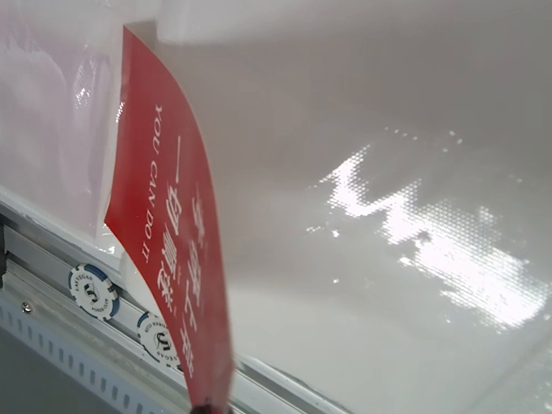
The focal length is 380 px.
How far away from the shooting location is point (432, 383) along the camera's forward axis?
0.17 m

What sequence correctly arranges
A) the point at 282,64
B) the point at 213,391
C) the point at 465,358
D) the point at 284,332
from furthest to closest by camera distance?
the point at 284,332
the point at 465,358
the point at 282,64
the point at 213,391

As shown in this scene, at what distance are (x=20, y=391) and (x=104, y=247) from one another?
229 millimetres

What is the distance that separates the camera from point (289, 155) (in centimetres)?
14.9

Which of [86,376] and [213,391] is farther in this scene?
[86,376]

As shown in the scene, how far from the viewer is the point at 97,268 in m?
0.22

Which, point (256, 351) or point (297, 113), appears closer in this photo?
point (297, 113)

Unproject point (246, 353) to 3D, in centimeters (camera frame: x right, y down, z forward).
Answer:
(-1.7, 7.4, 20.2)

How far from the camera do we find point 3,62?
6.65 inches

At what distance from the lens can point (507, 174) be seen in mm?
135

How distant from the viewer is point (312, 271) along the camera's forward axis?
0.17 meters

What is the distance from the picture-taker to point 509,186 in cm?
13.6

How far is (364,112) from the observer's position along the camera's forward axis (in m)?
0.14

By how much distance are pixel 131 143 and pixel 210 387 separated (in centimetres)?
9.6

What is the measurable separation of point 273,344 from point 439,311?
76 millimetres

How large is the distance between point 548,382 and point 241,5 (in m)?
0.17

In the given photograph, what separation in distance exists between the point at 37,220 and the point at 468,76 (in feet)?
0.75

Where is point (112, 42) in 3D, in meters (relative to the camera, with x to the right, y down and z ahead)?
(-0.068, -0.064, 0.148)

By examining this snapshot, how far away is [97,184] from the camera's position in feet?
0.60

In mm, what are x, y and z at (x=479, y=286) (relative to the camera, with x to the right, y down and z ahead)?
(72, 27, 151)

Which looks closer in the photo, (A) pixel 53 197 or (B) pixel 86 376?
(A) pixel 53 197

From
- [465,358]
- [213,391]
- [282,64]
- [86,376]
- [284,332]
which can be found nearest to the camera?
[213,391]
